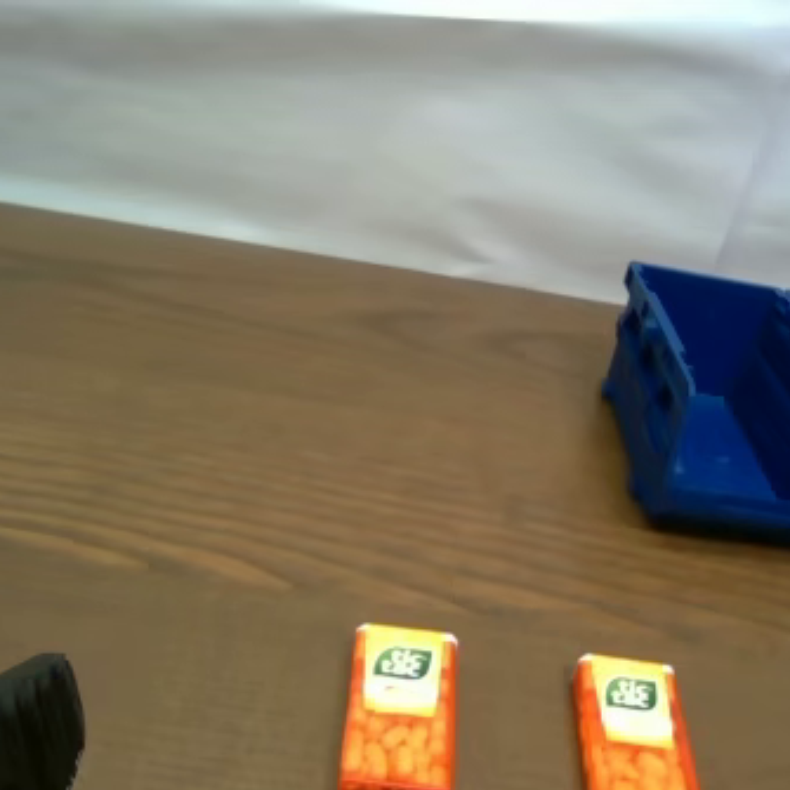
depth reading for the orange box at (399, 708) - 261 mm
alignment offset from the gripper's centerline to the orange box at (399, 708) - 20 mm left, 129 mm down
